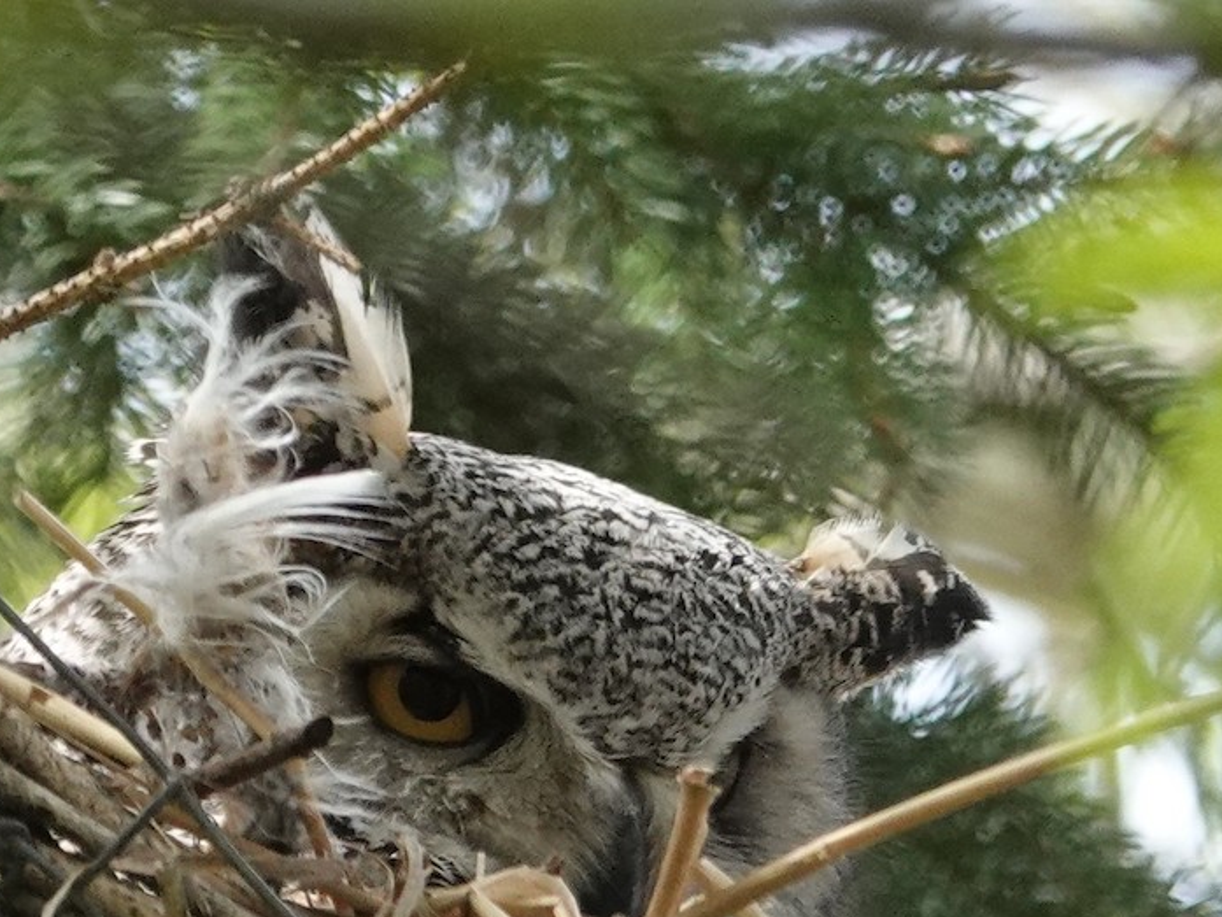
Question: Say which is more distant from the camera: the white downy feather at (253,558) or the great horned owl at (477,619).
Answer: The great horned owl is deeper.

Question: The white downy feather at (253,558) is how far from the great horned owl at (477,619) in cm? Round it.
Answer: About 13 centimetres.

Question: What's the z-distance of the wooden stick at (123,265) from the camera in cm? Round it.
Answer: Depth: 62 centimetres.

